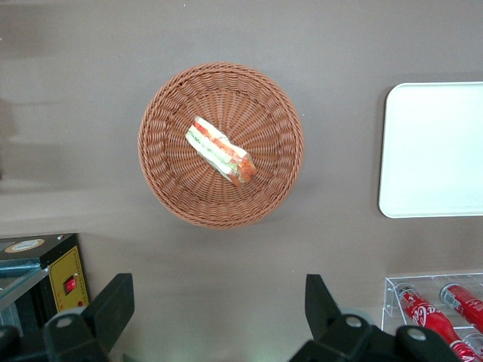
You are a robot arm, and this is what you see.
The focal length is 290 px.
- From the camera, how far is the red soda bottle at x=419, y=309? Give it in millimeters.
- Around 558 mm.
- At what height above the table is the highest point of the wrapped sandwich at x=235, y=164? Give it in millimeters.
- Its top is 131 mm up.
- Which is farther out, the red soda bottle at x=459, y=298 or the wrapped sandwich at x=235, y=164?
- The red soda bottle sits farther back.
